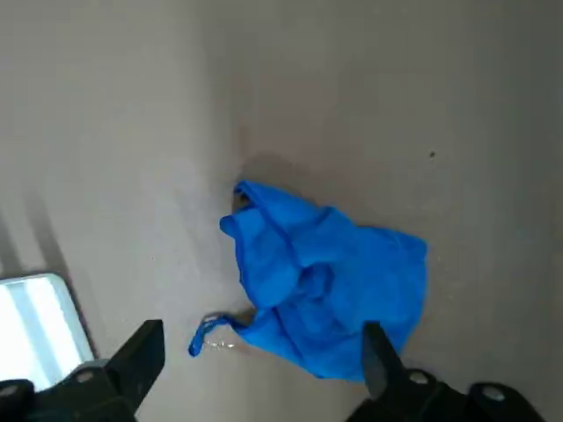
In gripper-forward terms, how far away is the blue rag located at (x=321, y=274) from the tips? In millimeters, please. Format: JSON
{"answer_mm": 89}
How far laterally do the gripper fingers have to travel to be aligned with the blue rag located at (x=321, y=274)? In millimeters, please. Format: JSON Use signs: + is left.
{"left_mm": -34}
